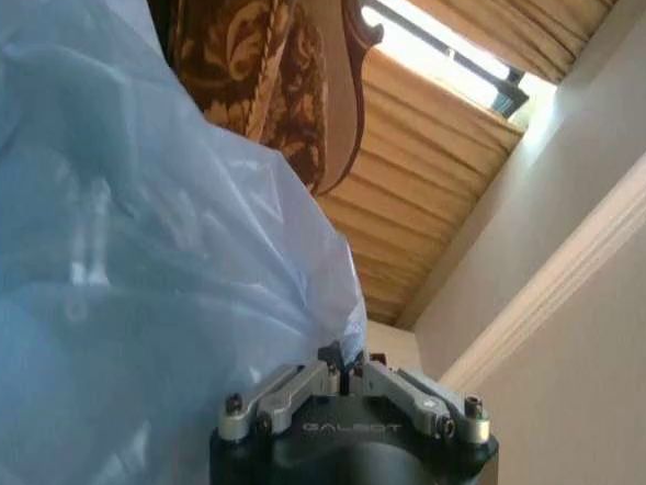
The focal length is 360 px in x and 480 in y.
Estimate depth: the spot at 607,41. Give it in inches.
Estimated at 82.3 in.
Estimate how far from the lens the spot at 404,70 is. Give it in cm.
The depth is 231.7 cm.
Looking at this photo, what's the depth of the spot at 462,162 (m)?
Around 2.697 m.
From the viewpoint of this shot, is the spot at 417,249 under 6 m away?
yes
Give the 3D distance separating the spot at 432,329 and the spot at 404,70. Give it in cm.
It comes to 163.2 cm.
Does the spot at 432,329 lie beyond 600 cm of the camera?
no
